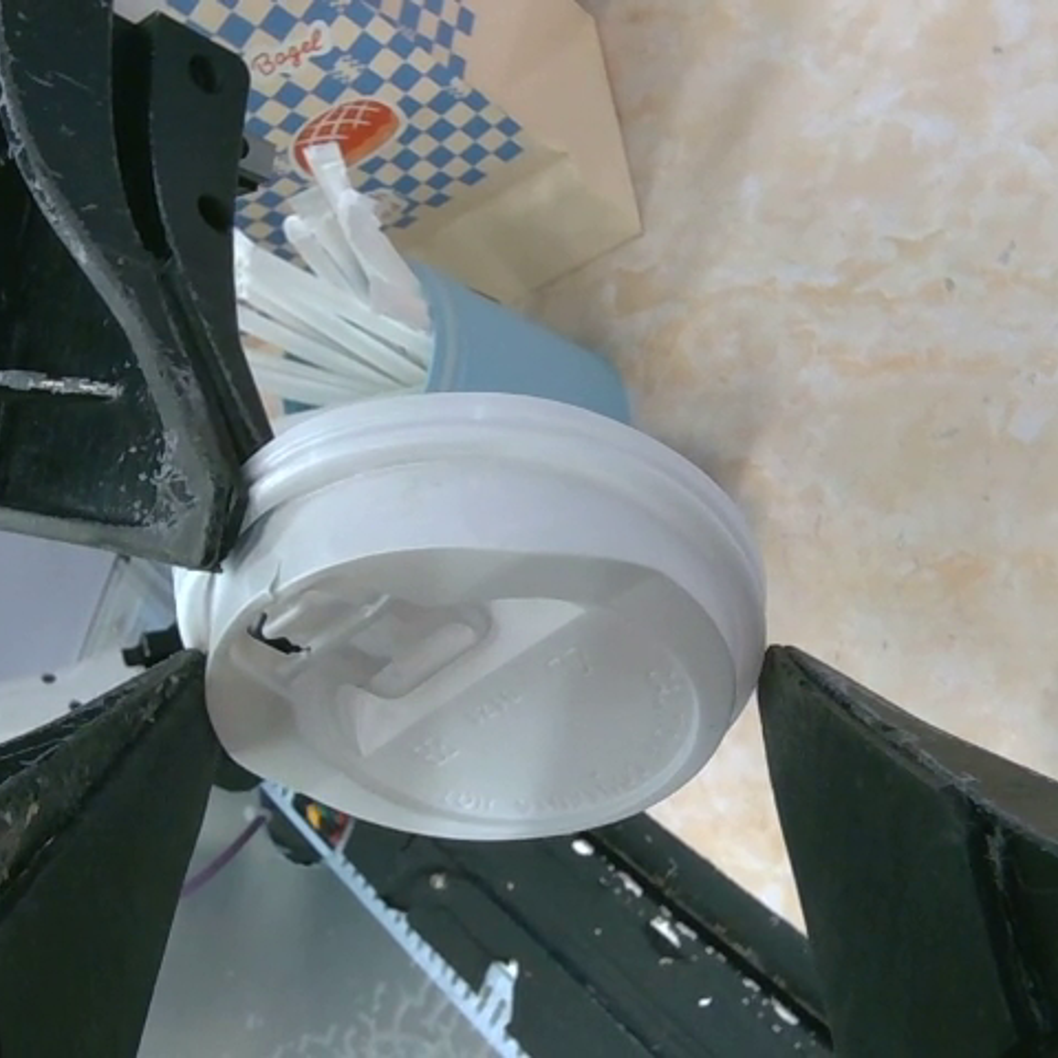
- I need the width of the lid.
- about 0.085 metres
